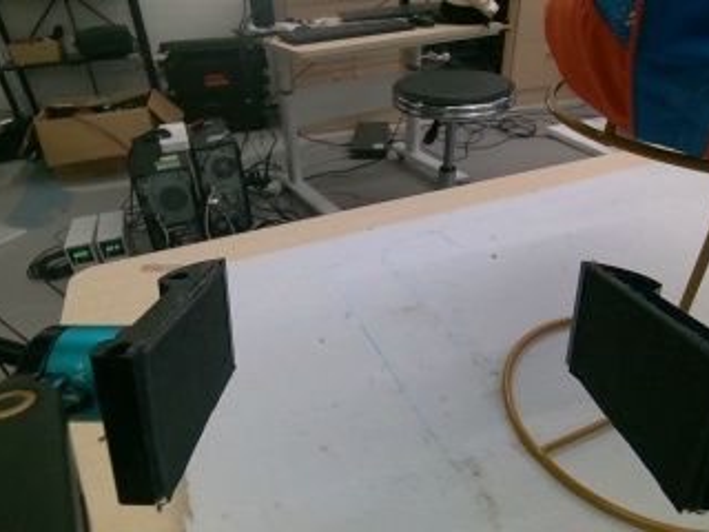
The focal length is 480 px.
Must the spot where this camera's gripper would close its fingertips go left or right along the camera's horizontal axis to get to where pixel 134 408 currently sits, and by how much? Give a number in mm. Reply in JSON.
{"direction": "left", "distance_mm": 40}

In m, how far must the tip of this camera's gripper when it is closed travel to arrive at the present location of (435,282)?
0.301

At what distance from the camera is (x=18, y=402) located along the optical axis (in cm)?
6.2

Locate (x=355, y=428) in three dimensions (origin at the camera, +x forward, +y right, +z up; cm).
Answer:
(29.0, 0.1, -9.8)

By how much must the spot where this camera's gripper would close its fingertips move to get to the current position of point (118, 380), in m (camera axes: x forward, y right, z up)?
(-0.047, -0.042, -0.008)

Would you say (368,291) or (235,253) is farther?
(235,253)

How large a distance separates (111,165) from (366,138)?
1290 mm

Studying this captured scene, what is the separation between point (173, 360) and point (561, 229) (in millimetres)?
459

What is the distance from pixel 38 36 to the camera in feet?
8.666

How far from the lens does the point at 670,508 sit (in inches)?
9.45

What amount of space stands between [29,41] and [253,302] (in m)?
2.913

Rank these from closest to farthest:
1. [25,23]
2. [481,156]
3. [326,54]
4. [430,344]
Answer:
1. [430,344]
2. [326,54]
3. [481,156]
4. [25,23]

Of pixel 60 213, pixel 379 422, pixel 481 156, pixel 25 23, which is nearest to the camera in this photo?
pixel 379 422

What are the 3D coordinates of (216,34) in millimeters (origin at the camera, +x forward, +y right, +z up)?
(2831, -818, 1369)

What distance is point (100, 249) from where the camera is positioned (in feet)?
5.023

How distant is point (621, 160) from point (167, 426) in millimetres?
664

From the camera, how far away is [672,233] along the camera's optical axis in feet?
1.493

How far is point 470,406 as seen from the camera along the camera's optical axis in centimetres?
30.0

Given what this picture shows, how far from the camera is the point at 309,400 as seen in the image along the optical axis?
310 mm

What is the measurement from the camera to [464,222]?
489mm

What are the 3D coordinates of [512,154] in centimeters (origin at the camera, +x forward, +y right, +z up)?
(238.5, 78.7, 55.6)

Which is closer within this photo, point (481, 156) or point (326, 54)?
point (326, 54)

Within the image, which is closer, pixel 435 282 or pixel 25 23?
pixel 435 282

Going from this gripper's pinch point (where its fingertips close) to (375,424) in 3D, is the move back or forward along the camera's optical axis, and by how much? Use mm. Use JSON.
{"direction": "forward", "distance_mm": 179}

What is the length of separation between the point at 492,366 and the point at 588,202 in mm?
279

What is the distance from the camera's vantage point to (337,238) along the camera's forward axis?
478mm

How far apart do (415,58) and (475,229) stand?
1.760 metres
